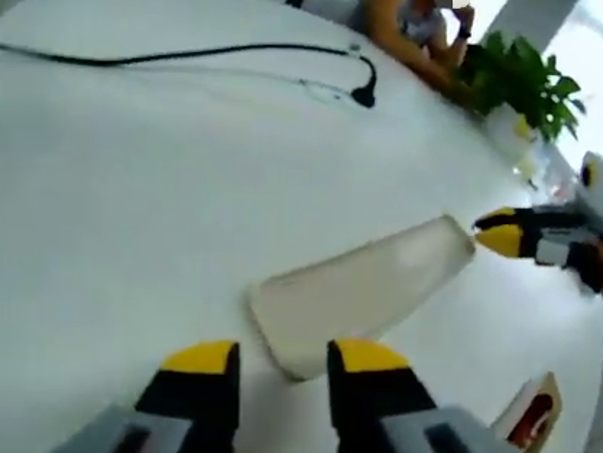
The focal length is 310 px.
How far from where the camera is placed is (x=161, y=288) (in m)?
0.126

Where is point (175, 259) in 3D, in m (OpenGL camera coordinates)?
(-0.061, -0.017, -0.138)

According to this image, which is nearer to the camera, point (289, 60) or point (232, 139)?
point (232, 139)

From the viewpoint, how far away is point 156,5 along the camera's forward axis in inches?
13.62

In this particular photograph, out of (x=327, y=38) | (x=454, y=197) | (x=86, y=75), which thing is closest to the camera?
(x=86, y=75)

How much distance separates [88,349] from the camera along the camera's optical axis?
0.307 feet

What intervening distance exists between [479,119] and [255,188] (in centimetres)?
99.6

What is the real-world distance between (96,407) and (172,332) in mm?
50

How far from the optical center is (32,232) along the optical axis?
10.4 cm

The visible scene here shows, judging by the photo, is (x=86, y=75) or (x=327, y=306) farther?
(x=86, y=75)

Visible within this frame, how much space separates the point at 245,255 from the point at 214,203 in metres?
0.037

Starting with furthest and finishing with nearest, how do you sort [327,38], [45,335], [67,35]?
[327,38] > [67,35] > [45,335]

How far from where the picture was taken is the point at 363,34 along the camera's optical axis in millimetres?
907

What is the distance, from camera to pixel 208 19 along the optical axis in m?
0.376

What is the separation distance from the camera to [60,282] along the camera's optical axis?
0.101 meters

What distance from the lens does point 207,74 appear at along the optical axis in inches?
10.22

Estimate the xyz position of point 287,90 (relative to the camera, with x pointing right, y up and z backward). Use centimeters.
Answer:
(-1.5, 14.9, -30.9)

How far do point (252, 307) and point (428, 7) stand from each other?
123.5 cm

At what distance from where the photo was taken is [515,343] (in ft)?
0.733

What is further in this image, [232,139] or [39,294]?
[232,139]

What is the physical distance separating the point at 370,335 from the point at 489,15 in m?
3.275

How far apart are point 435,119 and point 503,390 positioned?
20.24 inches

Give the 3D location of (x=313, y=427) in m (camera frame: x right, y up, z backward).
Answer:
(0.006, -0.093, -0.117)
